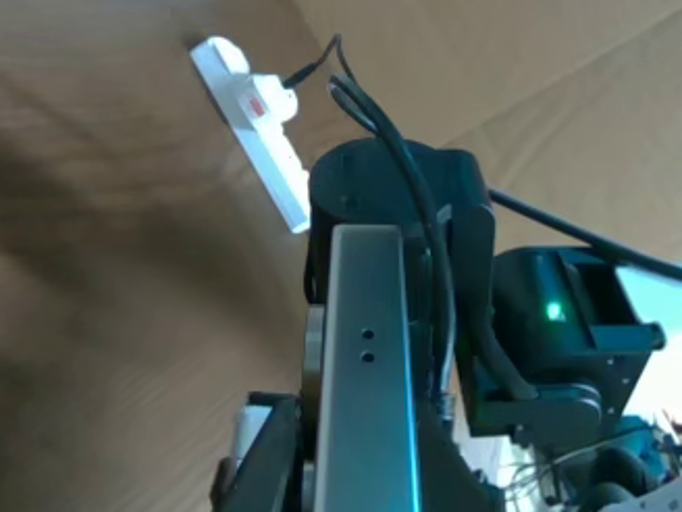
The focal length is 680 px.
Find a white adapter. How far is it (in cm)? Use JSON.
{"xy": [256, 105], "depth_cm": 65.3}
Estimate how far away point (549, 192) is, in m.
1.01
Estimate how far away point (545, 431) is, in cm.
28.0
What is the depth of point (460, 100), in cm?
103.4
